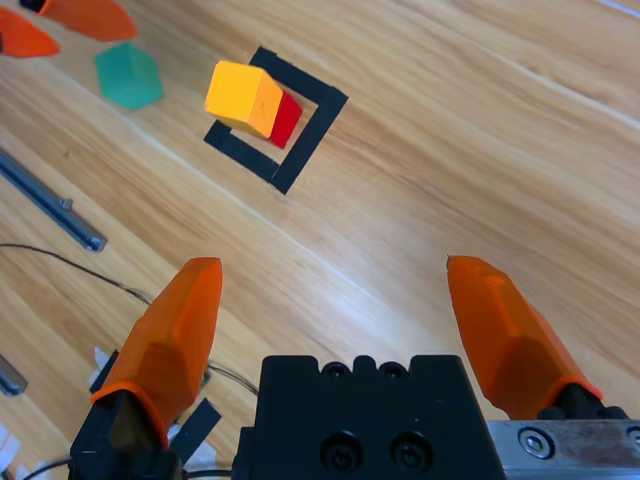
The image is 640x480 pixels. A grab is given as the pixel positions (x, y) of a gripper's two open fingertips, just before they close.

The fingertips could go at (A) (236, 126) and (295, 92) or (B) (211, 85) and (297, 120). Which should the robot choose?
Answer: B

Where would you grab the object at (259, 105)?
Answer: [[238, 152], [271, 61]]

